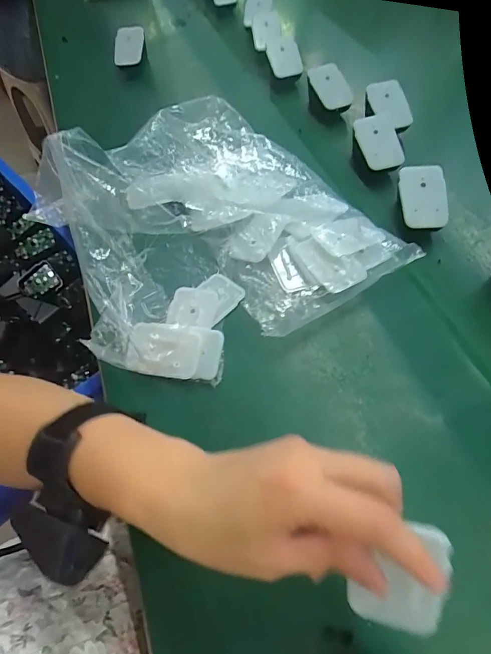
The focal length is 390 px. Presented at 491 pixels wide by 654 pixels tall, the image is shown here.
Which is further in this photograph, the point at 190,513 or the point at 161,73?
the point at 161,73

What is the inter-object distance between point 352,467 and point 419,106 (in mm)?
1507

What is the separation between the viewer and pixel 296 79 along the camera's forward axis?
0.522 meters

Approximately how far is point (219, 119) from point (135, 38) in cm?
22.0

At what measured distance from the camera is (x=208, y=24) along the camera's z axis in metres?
0.641

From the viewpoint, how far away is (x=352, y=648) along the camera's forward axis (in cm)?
24.0

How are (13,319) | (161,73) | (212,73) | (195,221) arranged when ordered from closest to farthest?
(195,221), (13,319), (161,73), (212,73)

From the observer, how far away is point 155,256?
0.413 metres

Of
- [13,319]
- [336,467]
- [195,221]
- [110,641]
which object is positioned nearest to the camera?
[336,467]

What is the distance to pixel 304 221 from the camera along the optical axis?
1.281ft

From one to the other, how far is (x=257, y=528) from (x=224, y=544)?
1.8 cm

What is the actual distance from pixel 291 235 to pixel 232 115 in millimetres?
182

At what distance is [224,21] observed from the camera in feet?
2.222

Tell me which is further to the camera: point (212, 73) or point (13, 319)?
point (212, 73)

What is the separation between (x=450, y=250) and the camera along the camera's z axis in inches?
15.17

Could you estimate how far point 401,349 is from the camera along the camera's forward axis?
0.335 m

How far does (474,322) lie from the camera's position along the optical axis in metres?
0.344

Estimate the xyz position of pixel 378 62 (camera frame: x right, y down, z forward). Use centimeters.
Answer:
(41.4, -82.3, 122.4)

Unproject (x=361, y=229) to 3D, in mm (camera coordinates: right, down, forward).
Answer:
(109, -92, 372)

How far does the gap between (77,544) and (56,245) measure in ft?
1.566

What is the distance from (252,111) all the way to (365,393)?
31.71 inches

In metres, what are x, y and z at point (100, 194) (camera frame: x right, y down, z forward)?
(-0.144, -0.132, 0.391)
